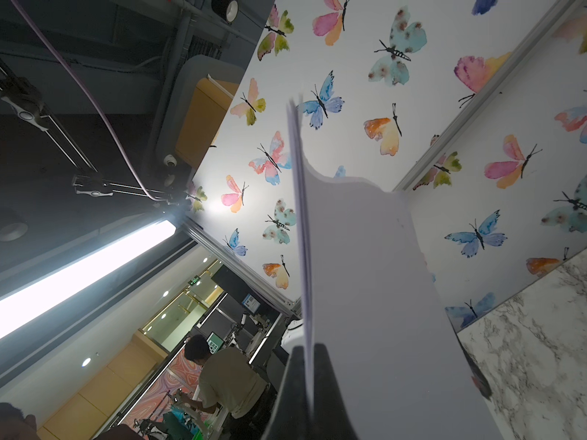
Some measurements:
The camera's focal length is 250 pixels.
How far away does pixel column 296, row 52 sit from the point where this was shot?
I'd say 65.6 cm.
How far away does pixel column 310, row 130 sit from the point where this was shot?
I'd say 71.4 cm.
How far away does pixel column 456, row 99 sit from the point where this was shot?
I'd say 57.3 cm.
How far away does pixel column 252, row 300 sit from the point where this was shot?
I'd say 101.2 cm.
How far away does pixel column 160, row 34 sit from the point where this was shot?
I'd say 217.5 cm.
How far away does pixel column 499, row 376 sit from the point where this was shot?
I'd say 53.3 cm.
